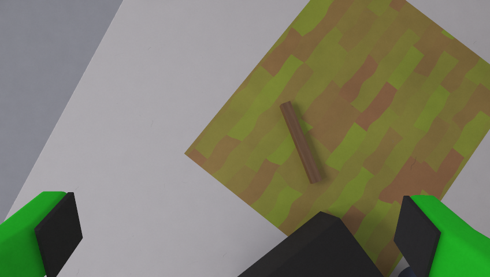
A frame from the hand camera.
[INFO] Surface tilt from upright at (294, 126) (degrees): 90 deg
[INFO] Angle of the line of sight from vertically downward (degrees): 7 deg
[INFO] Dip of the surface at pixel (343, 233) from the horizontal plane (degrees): 0 deg
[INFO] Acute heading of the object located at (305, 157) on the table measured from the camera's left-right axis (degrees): 69 deg
